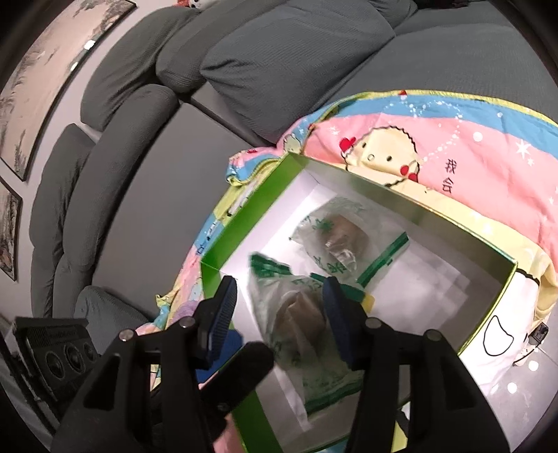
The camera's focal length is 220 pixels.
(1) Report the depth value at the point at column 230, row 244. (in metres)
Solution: 0.297 metres
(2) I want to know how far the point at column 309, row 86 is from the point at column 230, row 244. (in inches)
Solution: 16.4 inches
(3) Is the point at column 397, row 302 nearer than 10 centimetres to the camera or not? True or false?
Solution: false
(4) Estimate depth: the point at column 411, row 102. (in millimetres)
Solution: 234 millimetres
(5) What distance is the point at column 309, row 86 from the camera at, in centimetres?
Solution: 43.6 centimetres
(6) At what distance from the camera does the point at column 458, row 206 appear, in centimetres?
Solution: 14.8 centimetres
